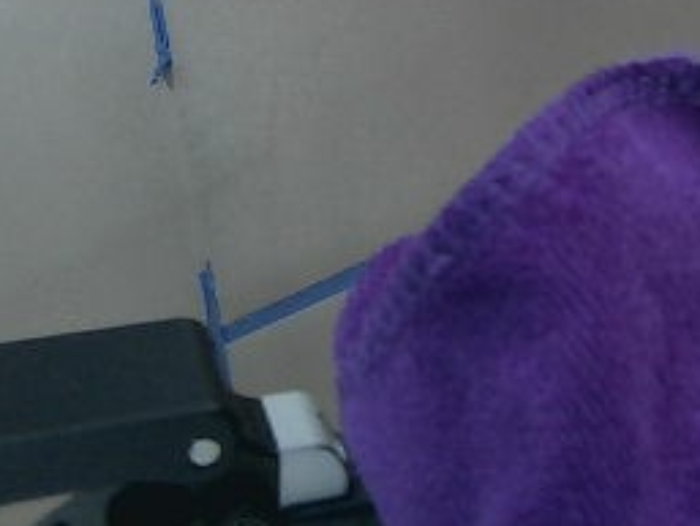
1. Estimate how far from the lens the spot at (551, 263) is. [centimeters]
14.1
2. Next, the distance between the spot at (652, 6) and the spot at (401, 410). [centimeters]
41.3
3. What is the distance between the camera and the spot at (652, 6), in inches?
20.7
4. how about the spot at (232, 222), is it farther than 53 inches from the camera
no
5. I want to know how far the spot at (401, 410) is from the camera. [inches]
6.0
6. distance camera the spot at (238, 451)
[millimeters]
236
